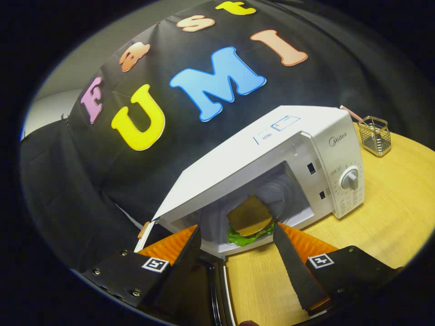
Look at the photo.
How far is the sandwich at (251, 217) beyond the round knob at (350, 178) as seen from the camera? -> ~16.2 centimeters.
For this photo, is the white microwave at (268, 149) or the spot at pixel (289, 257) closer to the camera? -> The spot at pixel (289, 257).
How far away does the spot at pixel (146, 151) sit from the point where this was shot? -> ~69.7 centimeters.
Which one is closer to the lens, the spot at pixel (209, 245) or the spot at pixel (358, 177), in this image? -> The spot at pixel (358, 177).
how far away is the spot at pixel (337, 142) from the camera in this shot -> ~13.8 centimeters.
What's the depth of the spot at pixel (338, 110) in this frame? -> ~14.2 centimeters.
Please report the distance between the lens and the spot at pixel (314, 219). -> ~23.9 centimeters.
